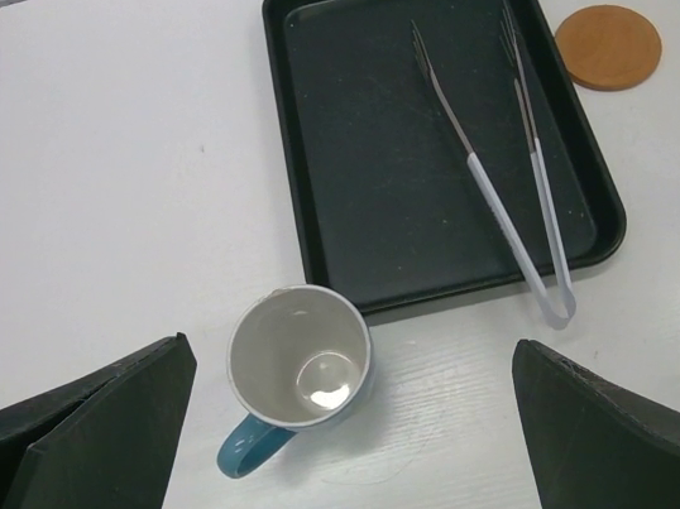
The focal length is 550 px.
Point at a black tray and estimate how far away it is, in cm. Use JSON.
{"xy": [402, 244], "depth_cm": 43.3}
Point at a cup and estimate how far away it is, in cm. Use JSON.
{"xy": [298, 356], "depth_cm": 38.5}
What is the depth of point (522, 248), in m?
0.400
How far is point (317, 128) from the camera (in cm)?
47.7
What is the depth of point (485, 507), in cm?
36.4
